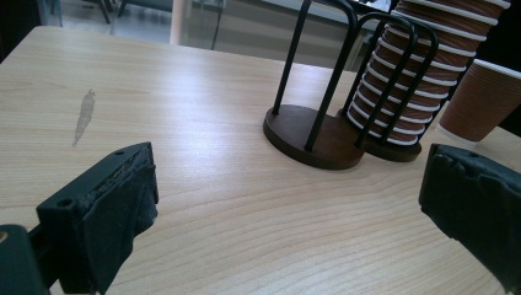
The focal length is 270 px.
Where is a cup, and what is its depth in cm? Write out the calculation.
Pixel: (485, 100)
Opposite edges: (463, 141), (504, 67)
Span in pixels = sqrt((504 - 463)**2 + (141 - 67)**2) = 85 px
Real span ~ 11.0 cm
Distance = focal length * real span / span in pixels = 270 * 11.0 / 85 = 34.9 cm
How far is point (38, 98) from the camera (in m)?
0.221
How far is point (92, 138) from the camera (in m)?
0.198
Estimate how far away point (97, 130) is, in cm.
20.7
